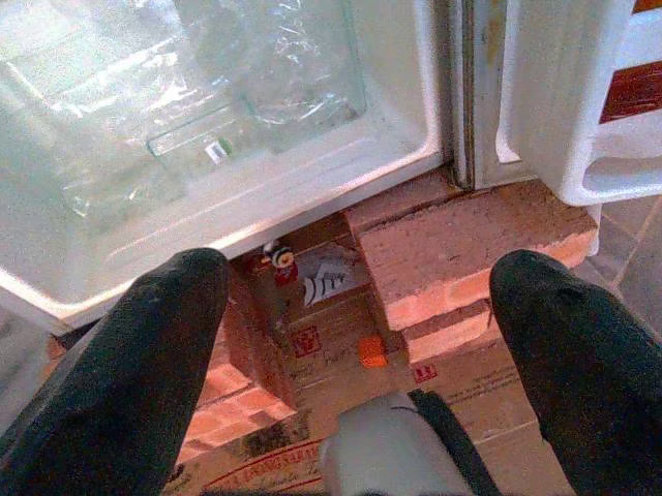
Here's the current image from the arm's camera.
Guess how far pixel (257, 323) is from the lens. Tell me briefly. Looks like 48.6 cm.
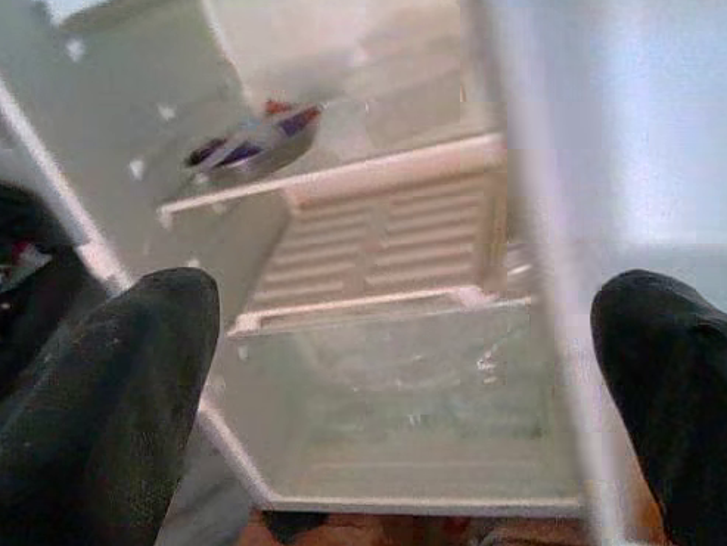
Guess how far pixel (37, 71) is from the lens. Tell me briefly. Looks like 51.4 cm.
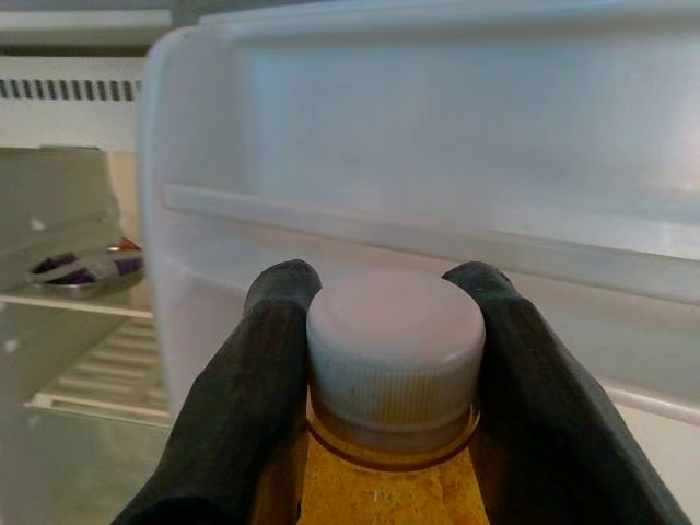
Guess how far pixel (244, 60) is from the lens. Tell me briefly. Looks like 23.9 cm.
